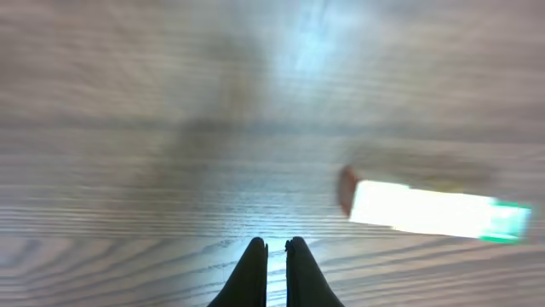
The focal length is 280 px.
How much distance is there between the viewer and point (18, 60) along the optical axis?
0.577 ft

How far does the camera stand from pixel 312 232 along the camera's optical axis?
0.219m

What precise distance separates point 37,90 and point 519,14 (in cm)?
33.1

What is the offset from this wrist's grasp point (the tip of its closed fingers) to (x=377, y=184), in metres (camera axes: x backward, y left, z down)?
(-0.085, -0.069, -0.014)

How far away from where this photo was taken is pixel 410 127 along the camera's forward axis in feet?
0.668

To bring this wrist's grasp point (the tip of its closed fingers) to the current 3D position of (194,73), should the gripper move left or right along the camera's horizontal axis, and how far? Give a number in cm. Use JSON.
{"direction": "left", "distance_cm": 5.2}

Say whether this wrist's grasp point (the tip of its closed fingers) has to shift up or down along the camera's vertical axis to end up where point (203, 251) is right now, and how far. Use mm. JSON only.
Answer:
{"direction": "down", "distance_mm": 42}

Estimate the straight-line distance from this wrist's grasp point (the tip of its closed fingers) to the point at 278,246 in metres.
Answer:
0.131

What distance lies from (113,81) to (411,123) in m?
0.211

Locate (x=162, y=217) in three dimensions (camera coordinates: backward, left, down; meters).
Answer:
(-0.207, 0.084, 0.048)

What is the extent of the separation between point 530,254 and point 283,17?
28.6 centimetres

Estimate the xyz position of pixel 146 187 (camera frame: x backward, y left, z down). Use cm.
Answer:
(-20.1, 9.3, 2.4)

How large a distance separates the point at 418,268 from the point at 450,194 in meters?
0.085

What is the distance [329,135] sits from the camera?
0.201m

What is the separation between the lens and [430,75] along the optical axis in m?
0.195

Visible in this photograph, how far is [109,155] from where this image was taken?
194 mm

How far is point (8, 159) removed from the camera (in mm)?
190

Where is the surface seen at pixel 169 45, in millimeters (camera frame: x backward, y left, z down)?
(-180, 68, -71)

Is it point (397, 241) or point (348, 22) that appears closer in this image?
point (348, 22)

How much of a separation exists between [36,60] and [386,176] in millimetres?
254

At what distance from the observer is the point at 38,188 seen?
19.6 centimetres

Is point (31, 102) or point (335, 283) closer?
point (31, 102)

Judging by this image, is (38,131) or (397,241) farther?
(397,241)

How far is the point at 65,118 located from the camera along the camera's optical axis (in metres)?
0.186

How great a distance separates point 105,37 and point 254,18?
3.81 inches
